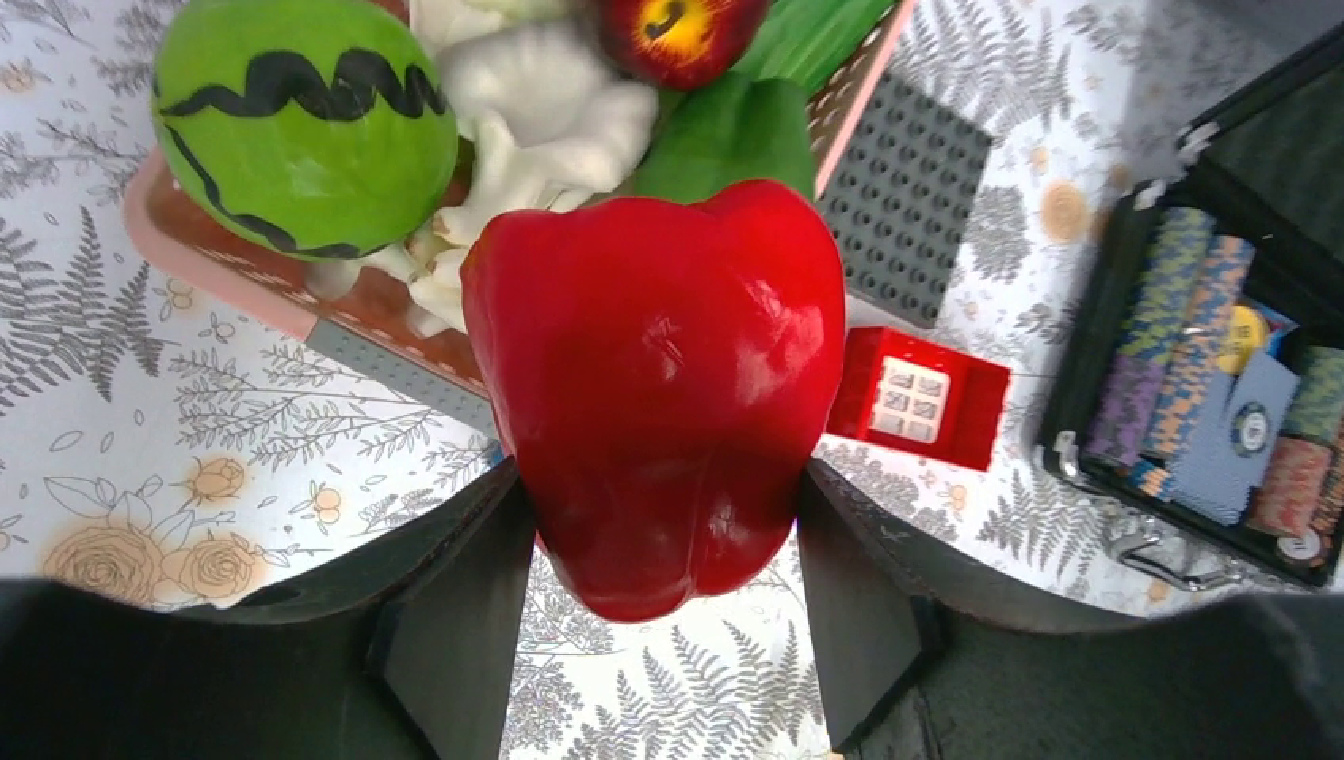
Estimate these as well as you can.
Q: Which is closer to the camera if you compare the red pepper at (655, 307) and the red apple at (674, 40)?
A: The red pepper is closer.
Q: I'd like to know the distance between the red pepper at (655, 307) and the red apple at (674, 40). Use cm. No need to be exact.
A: Somewhere around 15 cm.
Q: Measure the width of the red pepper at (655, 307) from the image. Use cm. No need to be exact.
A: It measures about 6 cm.
